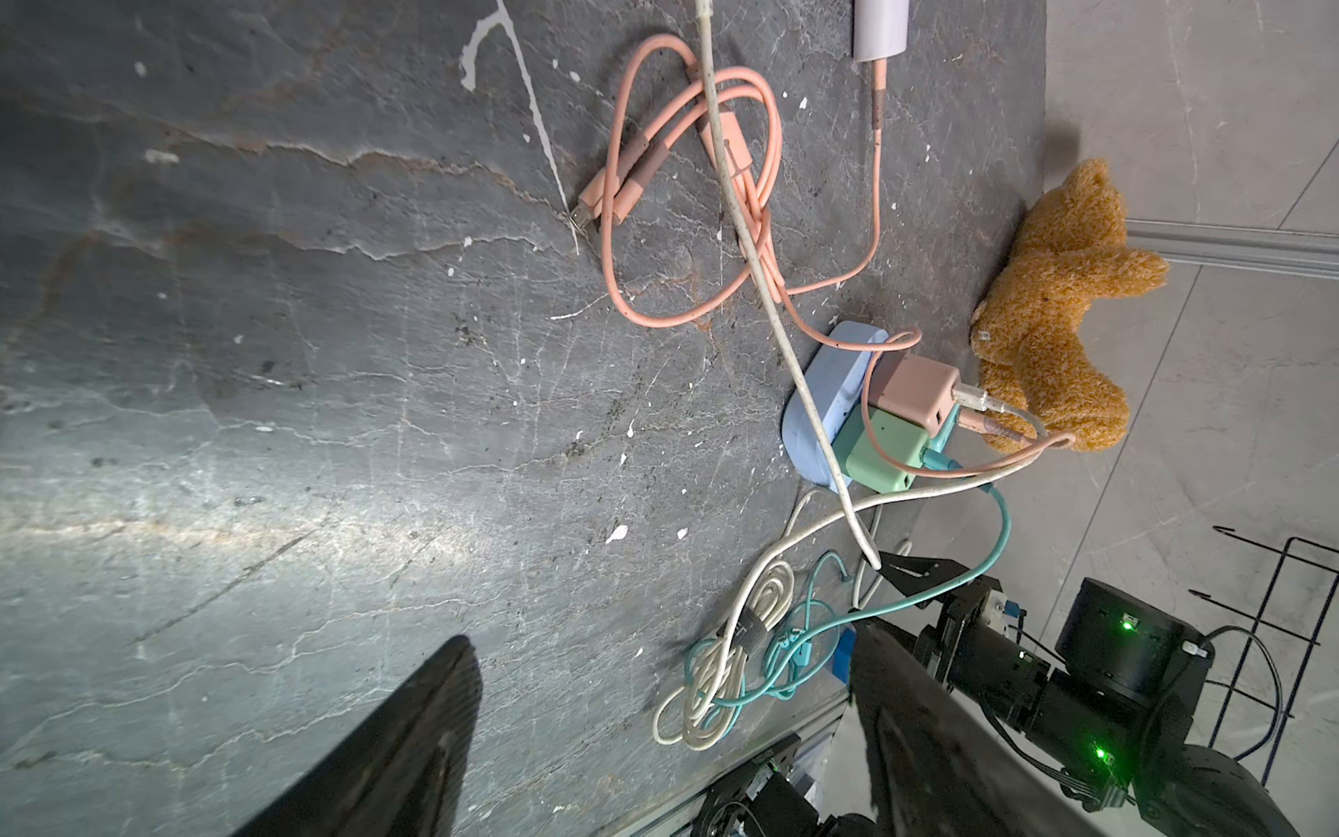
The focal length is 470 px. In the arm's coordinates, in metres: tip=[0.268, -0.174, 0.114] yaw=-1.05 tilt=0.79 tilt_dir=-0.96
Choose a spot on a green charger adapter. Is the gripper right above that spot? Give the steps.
Green charger adapter: at (904, 440)
Spot straight below the gripper: (460, 470)
Error right in the picture ≈ 0.228 m
Error up in the picture ≈ -0.048 m, after correcting for the viewing angle (in raw pixels, the point is above the landing spot)
Picture right, in the arm's axes = (cos(yaw), sin(yaw)) = (cos(-1.05), sin(-1.05)) = (0.498, -0.867)
Picture up, in the arm's axes = (-sin(yaw), cos(yaw)) = (0.867, 0.498)
Move = error right * picture right + error up * picture up = 0.228 * (0.498, -0.867) + (-0.048) * (0.867, 0.498) = (0.072, -0.222) m
New position = tip + move = (0.268, -0.174) + (0.072, -0.222) = (0.340, -0.396) m
Length of the move = sqrt(0.072^2 + (-0.222)^2) = 0.233 m
Lined up (within 0.02 m)? 0.233 >= 0.02, so no
